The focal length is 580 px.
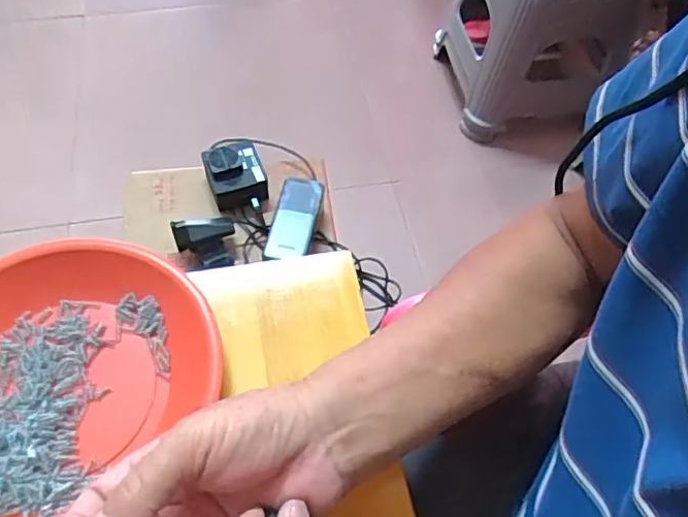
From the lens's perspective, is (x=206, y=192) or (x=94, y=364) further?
(x=206, y=192)

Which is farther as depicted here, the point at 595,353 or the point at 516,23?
the point at 516,23

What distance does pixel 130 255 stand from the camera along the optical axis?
39.9cm

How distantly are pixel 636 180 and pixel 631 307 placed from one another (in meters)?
0.064

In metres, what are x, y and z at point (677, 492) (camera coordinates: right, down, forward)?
(0.133, 0.093, 0.238)

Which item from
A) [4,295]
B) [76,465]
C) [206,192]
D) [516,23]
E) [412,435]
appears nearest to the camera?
[412,435]

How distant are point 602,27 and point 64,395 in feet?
3.480

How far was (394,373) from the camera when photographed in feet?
1.021

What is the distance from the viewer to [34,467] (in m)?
0.340

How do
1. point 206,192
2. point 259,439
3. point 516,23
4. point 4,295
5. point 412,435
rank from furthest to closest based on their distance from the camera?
point 516,23
point 206,192
point 4,295
point 412,435
point 259,439

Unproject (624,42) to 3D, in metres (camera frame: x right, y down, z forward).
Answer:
(0.532, -0.411, 1.084)

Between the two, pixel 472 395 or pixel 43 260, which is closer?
pixel 472 395

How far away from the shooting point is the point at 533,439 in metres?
0.446

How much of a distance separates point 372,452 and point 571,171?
3.264 ft

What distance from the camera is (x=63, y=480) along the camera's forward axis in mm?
340

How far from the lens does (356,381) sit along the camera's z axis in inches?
11.91

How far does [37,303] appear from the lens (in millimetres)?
394

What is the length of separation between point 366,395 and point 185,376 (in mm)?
139

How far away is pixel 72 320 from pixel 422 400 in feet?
0.795

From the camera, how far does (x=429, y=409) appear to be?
0.315 metres

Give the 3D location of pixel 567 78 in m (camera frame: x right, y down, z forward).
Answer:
(0.429, -0.346, 1.098)

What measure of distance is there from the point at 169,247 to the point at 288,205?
169 millimetres

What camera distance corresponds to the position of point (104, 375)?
376mm
